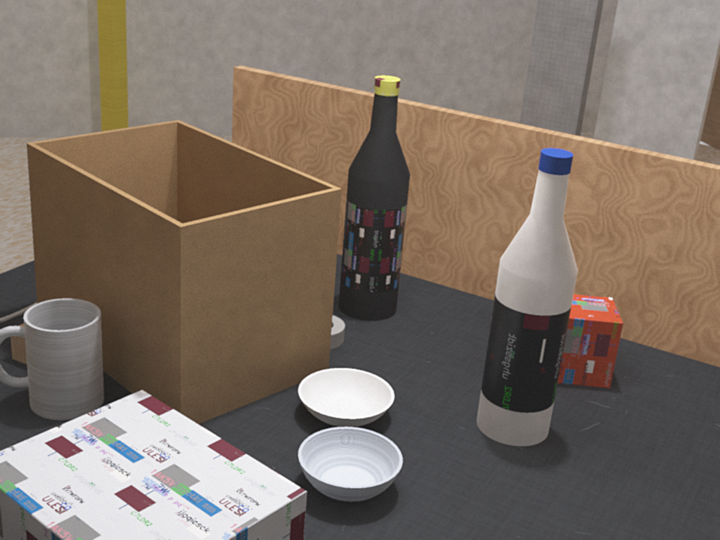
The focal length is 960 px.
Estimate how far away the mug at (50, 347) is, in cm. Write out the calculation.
Physical size ≈ 12.1 cm
Endpoints: (48, 300), (53, 419)
Apparent size = √((53 − 48)² + (419 − 300)²) = 119 px
Distance from the camera = focal length × physical size ÷ apparent size = 960 × 12.1 ÷ 119 = 97.6 cm
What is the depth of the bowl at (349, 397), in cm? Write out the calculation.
Physical size ≈ 9.7 cm
Endpoints: (300, 397), (393, 397)
Apparent size = 393 − 300 = 93 px
Distance from the camera = focal length × physical size ÷ apparent size = 960 × 9.7 ÷ 93 = 100.1 cm
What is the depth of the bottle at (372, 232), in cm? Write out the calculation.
Physical size ≈ 30.6 cm
Endpoints: (364, 320), (388, 76)
Apparent size = √((388 − 364)² + (320 − 76)²) = 245 px
Distance from the camera = focal length × physical size ÷ apparent size = 960 × 30.6 ÷ 245 = 119.9 cm
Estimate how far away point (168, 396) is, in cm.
96.8
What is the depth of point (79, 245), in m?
1.035
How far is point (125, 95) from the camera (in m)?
4.077
